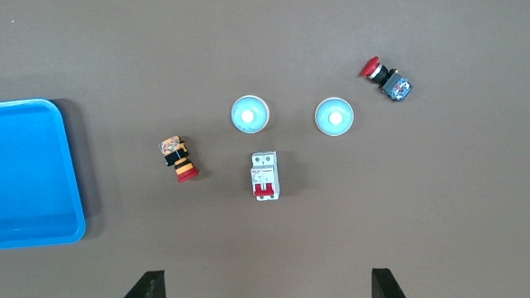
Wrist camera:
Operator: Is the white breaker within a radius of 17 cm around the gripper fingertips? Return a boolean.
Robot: False
